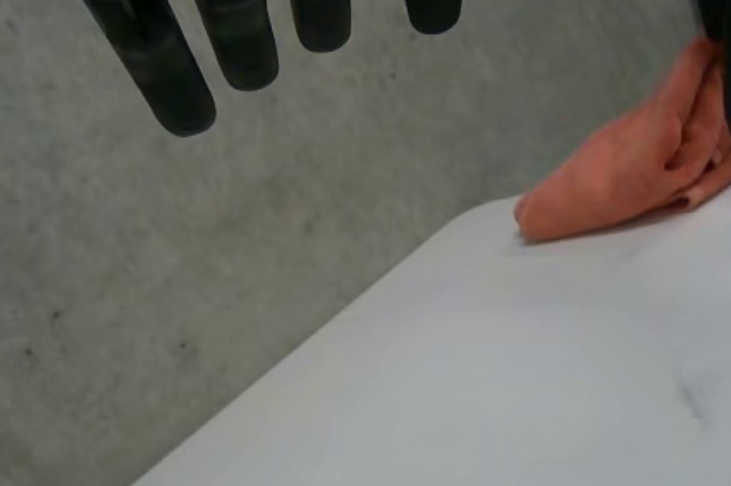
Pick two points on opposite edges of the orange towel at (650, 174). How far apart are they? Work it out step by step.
Physical size ≈ 10.3 cm
Edges: (606, 126), (682, 208)
Apparent size = √((682 - 606)² + (208 - 126)²) = 112 px
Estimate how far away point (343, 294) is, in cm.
81.4
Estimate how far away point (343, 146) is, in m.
0.834
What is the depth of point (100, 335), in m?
0.625
